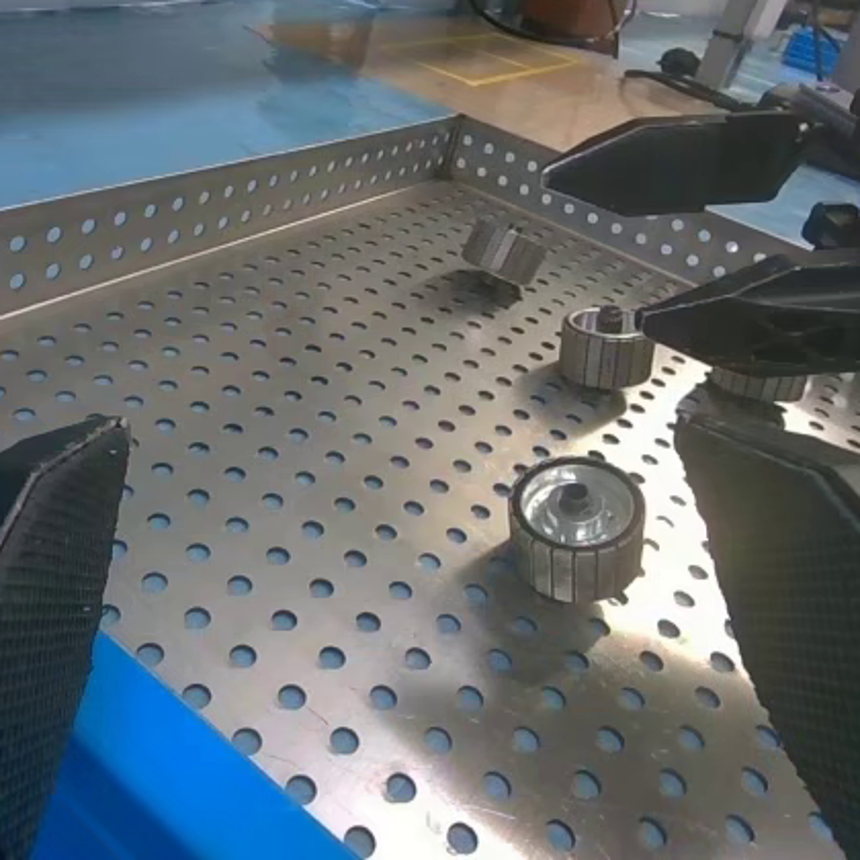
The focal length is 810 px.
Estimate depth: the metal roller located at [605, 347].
29.5 centimetres
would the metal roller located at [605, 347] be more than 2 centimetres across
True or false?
true
